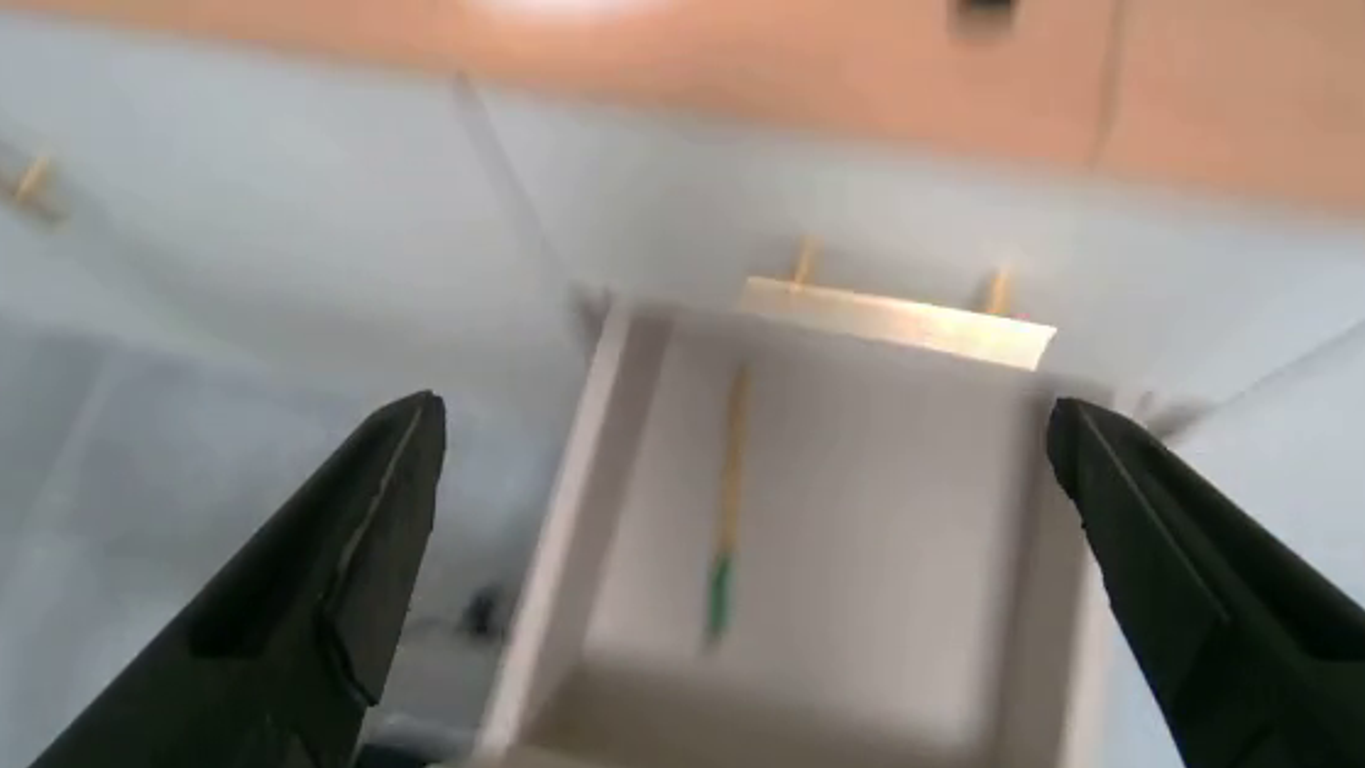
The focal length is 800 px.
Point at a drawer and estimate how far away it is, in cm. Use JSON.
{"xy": [852, 734], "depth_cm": 59.2}
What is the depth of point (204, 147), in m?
0.37
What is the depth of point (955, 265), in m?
0.32
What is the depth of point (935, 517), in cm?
62.0
